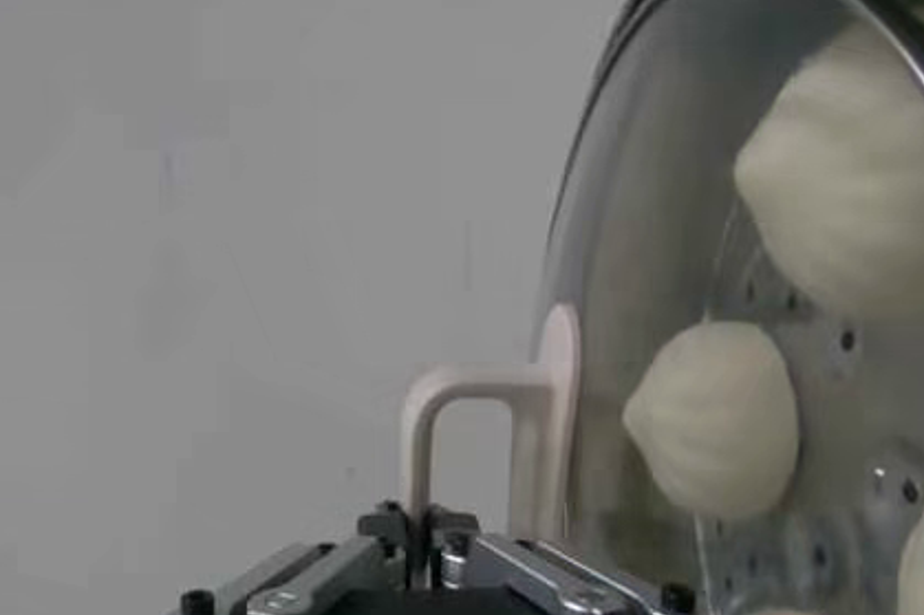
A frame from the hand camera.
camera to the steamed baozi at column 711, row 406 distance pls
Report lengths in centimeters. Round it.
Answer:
26cm
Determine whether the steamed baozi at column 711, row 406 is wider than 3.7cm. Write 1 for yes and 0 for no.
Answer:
1
